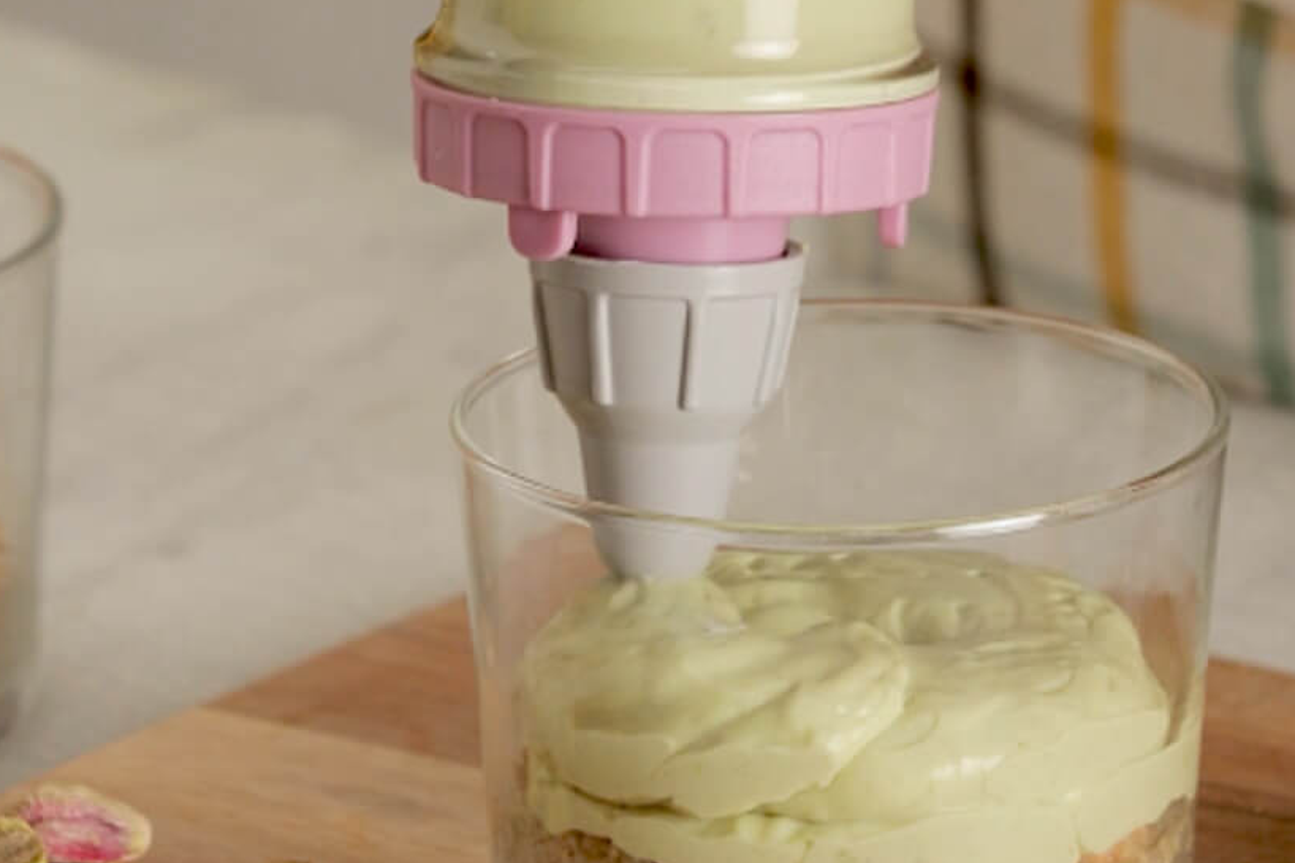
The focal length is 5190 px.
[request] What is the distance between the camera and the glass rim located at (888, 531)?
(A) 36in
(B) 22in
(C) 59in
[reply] B
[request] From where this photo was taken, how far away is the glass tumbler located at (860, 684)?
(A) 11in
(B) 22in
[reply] B
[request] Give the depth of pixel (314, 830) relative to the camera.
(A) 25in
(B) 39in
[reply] A
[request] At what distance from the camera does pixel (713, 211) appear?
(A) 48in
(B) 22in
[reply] B
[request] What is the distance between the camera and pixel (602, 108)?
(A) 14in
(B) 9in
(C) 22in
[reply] C
